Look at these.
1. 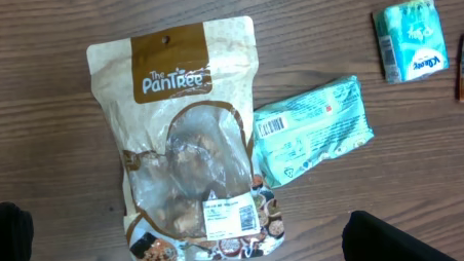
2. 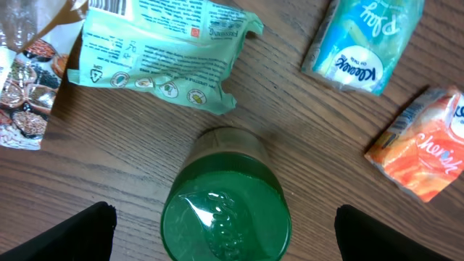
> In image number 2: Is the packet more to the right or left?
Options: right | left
right
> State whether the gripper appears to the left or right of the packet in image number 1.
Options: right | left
left
